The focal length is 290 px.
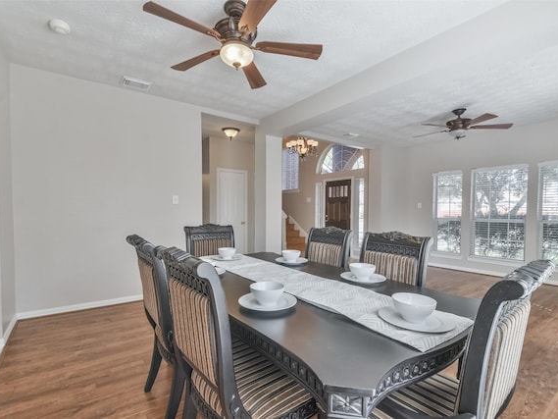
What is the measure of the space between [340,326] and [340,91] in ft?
9.03

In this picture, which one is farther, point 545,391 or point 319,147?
point 319,147

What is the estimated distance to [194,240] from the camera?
2.64 meters

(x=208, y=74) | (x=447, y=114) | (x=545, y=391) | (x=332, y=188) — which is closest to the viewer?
(x=545, y=391)

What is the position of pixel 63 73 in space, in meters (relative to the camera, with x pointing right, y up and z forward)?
(-2.31, 1.45, 3.02)

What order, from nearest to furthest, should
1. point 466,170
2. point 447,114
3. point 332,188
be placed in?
point 447,114 → point 466,170 → point 332,188

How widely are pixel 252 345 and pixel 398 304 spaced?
0.60 metres

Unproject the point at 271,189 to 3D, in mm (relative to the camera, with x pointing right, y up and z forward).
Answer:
(-128, 308, 4530)

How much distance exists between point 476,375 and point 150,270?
1.38m

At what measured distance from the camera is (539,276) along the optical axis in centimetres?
83

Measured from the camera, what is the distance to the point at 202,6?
202 centimetres

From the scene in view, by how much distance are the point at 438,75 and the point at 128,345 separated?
11.4 feet

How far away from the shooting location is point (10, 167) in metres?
2.80

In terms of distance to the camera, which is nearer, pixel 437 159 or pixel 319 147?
pixel 437 159

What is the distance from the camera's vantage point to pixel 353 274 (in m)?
1.74

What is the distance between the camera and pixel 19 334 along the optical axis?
2598 millimetres

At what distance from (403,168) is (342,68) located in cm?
435

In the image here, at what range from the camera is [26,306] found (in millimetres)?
2951

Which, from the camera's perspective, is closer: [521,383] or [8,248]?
[521,383]

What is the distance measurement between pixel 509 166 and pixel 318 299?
18.1 ft

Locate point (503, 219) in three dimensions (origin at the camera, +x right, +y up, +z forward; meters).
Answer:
(4.05, -0.18, 5.29)

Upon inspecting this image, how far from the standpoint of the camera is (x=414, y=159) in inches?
256

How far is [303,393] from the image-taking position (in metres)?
1.13
